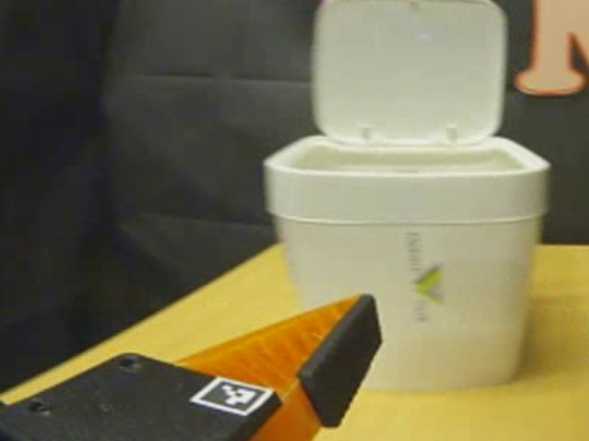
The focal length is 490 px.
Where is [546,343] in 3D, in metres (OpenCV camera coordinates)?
(0.274, 0.180, 0.484)

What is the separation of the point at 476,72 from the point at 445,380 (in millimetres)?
362

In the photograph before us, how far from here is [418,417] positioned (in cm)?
40.3

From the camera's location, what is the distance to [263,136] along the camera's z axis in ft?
2.964

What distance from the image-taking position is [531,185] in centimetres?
30.6

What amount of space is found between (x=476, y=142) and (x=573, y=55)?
370 mm

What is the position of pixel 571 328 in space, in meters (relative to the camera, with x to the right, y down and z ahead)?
(0.322, 0.171, 0.502)

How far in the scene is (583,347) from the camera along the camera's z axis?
0.456 metres

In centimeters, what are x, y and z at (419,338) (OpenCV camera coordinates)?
(10.1, 12.2, 40.1)

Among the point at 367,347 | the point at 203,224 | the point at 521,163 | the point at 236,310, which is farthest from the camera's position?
the point at 203,224

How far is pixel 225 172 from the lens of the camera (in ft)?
3.118

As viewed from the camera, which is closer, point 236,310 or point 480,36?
point 480,36

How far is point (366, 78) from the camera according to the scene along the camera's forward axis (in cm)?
46.3

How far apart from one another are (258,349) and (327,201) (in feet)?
0.748

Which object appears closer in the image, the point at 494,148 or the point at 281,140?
the point at 494,148

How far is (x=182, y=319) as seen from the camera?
2.028ft

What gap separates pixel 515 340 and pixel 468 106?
0.278 m

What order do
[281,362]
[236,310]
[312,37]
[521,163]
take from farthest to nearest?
1. [312,37]
2. [236,310]
3. [521,163]
4. [281,362]

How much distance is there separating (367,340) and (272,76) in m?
0.799

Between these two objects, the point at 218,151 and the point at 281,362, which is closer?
the point at 281,362

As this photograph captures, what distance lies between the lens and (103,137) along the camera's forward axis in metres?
0.999

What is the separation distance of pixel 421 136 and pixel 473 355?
26.3cm

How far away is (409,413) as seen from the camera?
1.356ft
